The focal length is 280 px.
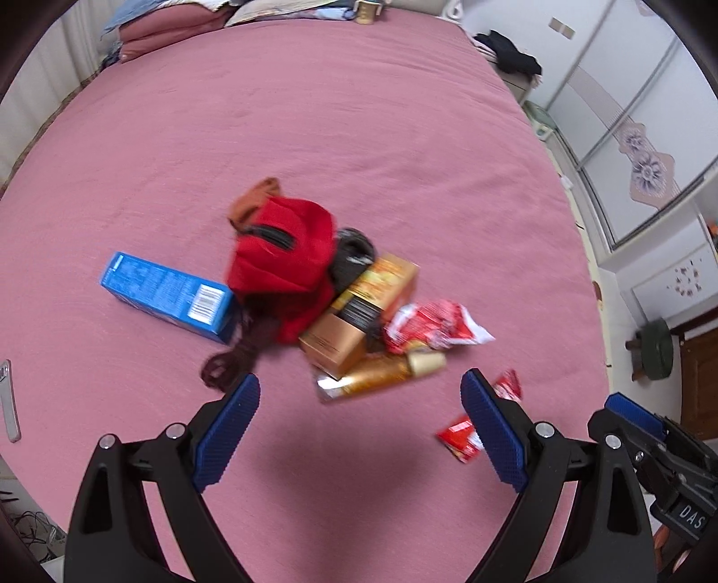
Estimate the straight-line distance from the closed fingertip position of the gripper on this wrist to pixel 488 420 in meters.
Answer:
0.066

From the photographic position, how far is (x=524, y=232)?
13.88 inches

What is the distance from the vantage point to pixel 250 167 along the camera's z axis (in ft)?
1.083

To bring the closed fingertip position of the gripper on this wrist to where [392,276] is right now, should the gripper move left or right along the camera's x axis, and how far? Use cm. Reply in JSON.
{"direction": "right", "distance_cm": 3.0}

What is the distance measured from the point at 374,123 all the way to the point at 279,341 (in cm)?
37.2

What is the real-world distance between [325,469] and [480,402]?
7.59 inches

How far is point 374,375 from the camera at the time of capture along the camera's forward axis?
239 mm

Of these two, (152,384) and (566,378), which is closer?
(152,384)

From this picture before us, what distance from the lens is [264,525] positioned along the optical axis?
19.1 cm

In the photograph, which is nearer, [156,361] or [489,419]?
[489,419]

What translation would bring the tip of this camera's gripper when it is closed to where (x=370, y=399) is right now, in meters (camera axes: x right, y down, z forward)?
(0.010, 0.060, 0.120)

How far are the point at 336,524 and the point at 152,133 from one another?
2.211 feet

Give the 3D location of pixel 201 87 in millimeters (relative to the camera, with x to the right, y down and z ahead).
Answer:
(-362, -485, 408)

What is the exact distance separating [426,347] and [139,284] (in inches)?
11.45

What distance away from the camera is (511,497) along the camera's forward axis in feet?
0.735

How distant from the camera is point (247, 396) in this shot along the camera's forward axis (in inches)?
3.97

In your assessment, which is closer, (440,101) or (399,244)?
(399,244)

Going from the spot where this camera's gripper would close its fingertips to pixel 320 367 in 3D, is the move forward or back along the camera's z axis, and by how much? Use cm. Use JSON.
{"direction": "forward", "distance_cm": 9.9}

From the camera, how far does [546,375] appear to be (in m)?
0.283

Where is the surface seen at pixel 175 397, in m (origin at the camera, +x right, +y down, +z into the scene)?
(-0.188, 0.100, 0.223)

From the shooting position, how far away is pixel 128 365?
222 mm

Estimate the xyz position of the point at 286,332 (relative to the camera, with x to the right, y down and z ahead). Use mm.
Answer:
(-62, 28, 228)

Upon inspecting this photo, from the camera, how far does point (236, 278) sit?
16.9 cm

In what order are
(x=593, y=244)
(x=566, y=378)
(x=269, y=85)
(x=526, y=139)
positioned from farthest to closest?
1. (x=593, y=244)
2. (x=526, y=139)
3. (x=269, y=85)
4. (x=566, y=378)

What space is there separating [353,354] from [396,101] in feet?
1.560

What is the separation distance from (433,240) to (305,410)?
0.777 ft

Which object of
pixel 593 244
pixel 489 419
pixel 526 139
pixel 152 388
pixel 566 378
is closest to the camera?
pixel 489 419
